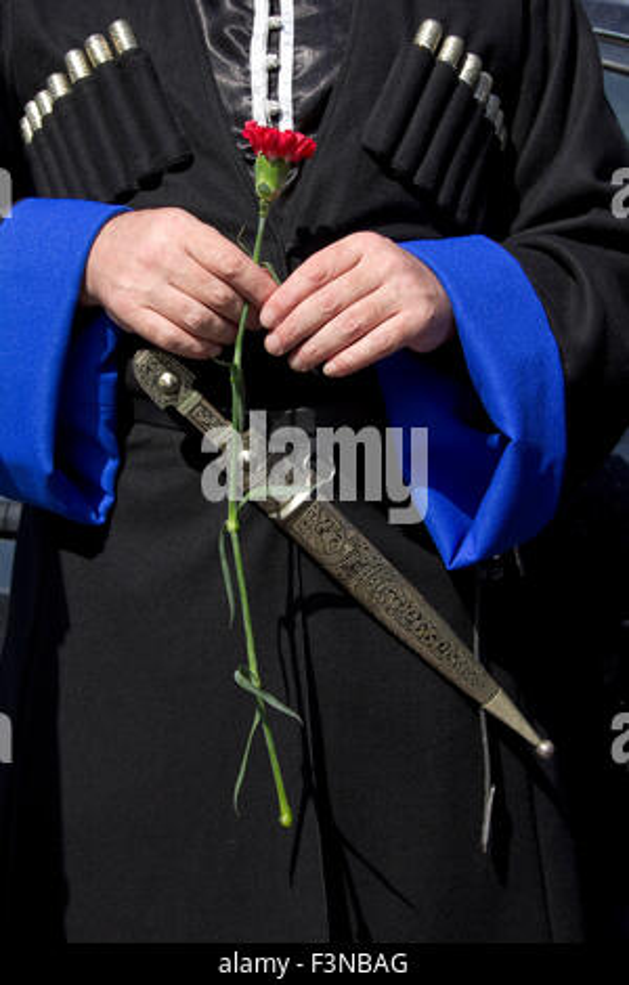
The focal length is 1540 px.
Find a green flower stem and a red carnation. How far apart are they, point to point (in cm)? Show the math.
Green flower stem: at (235, 537), depth ≈ 103.8 cm
Red carnation: at (279, 143), depth ≈ 98.3 cm
Difference across the image ≈ 25.5 cm
Depth difference = 103.8 − 98.3 = 5.5 cm
Straight-line distance = √(difference across the image² + depth difference²) = √(25.5² + 5.5²) = 26.1 cm
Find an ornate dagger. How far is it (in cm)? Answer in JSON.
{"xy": [344, 556], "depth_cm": 110.8}
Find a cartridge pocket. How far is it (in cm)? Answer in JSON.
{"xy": [439, 124], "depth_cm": 113.5}
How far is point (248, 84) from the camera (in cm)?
112.1
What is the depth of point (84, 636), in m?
1.121
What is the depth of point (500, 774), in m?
1.148
